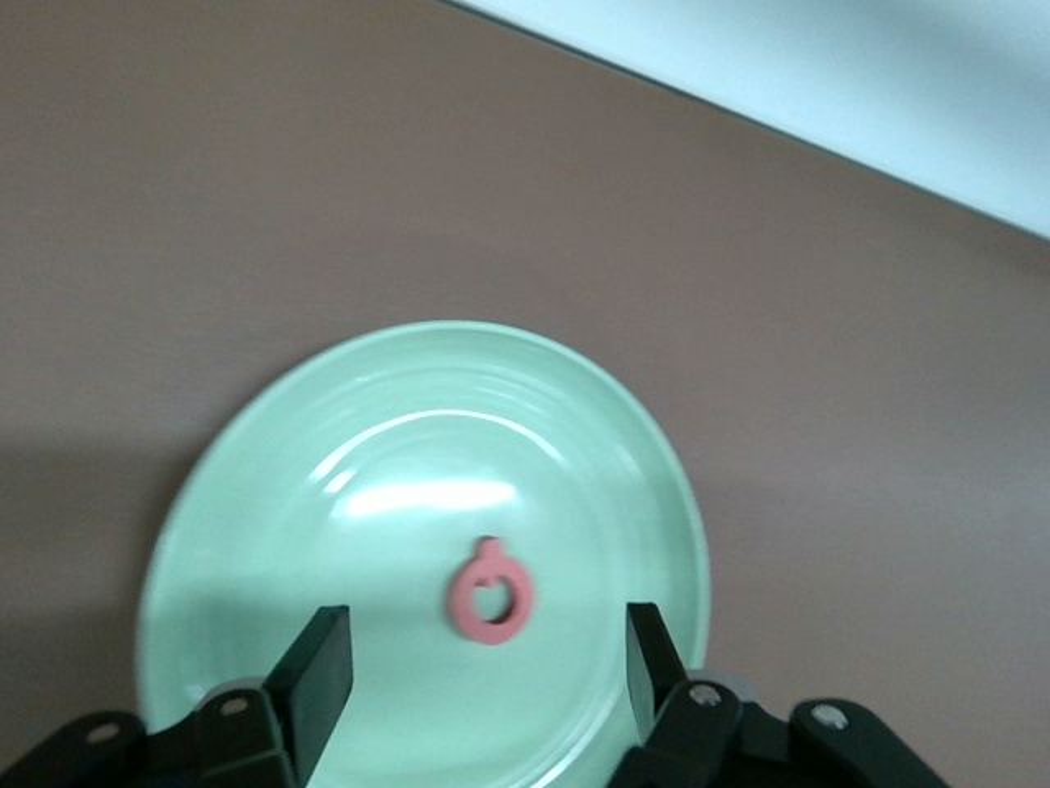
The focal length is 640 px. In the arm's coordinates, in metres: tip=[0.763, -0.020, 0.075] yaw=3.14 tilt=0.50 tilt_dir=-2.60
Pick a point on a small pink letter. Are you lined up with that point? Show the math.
Small pink letter: at (488, 596)
Going straight down, the gripper lands at: (418, 591)
Error right in the image ≈ 0.025 m
Error up in the image ≈ -0.004 m
Image right, in the arm's axes = (cos(yaw), sin(yaw)) = (cos(3.14), sin(3.14)) = (-1.000, 0.002)
Image up, in the arm's axes = (-sin(yaw), cos(yaw)) = (-0.002, -1.000)
Move = error right * image right + error up * image up = 0.025 * (-1.000, 0.002) + (-0.004) * (-0.002, -1.000) = (-0.025, 0.004) m
Goal = tip + move = (0.763, -0.020) + (-0.025, 0.004) = (0.738, -0.016) m
Distance to move = sqrt((-0.025)^2 + 0.004^2) = 0.025 m
Lined up (within 0.02 m)? 0.025 >= 0.02, so no
